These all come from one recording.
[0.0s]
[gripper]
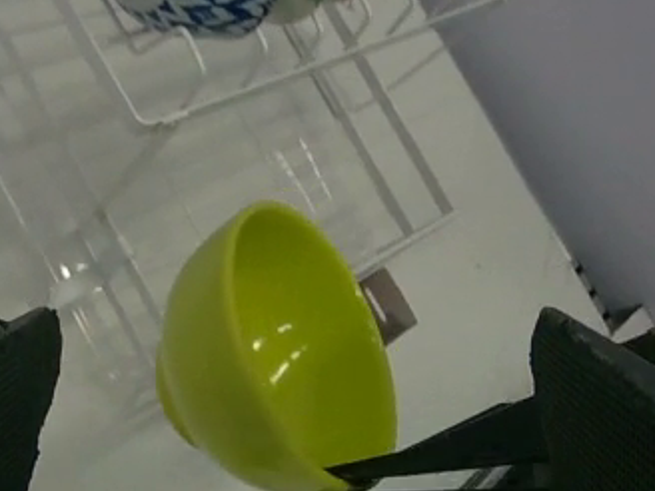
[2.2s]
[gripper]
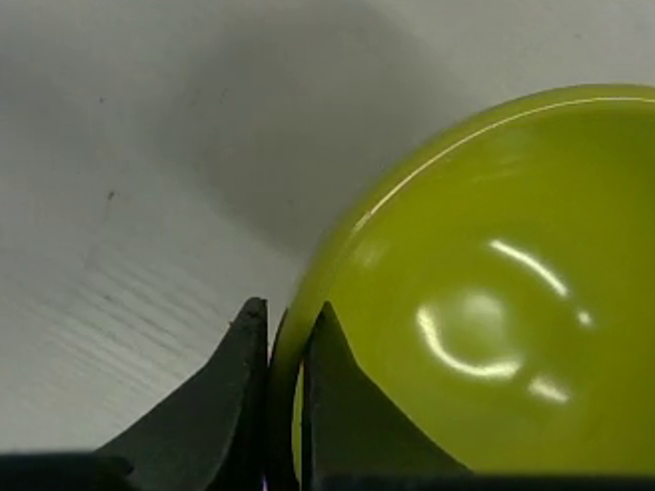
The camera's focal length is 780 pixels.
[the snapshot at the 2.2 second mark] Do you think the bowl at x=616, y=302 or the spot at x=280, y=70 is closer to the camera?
bowl at x=616, y=302

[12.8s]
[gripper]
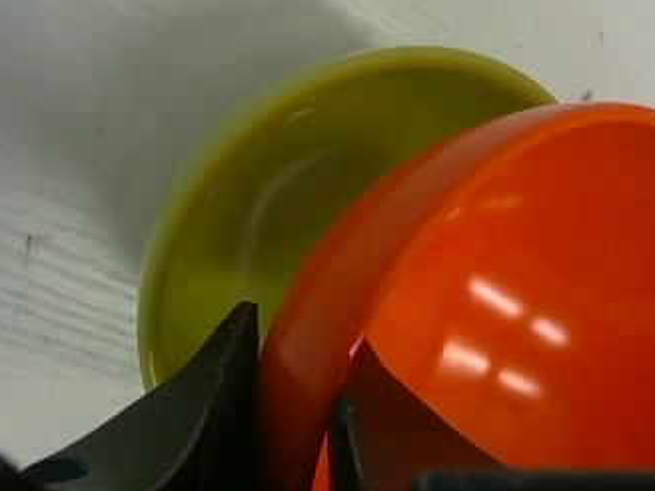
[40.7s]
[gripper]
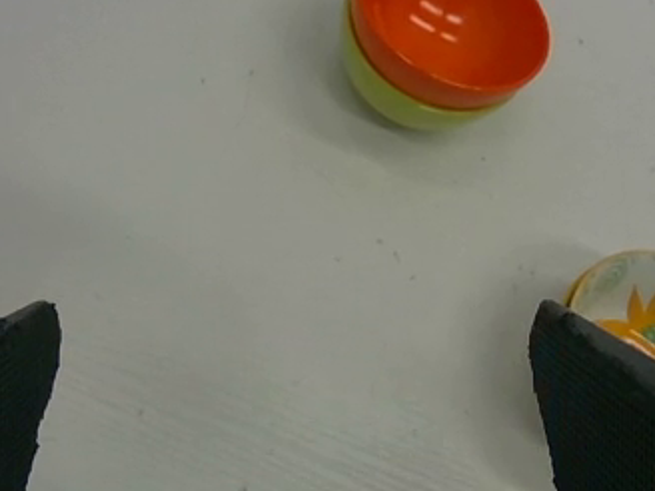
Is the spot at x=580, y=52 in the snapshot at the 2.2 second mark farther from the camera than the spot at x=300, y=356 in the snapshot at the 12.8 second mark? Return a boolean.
true

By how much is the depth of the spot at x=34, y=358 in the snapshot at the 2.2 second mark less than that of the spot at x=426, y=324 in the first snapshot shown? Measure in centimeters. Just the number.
50.5

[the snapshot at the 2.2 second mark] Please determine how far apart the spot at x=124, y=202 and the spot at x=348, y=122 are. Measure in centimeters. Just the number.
6.4

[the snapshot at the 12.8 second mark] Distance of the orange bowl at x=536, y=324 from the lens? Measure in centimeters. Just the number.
19.1

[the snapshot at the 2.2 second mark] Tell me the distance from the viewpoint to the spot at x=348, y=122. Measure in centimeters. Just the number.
21.4

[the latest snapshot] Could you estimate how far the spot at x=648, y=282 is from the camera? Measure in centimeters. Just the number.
41.9

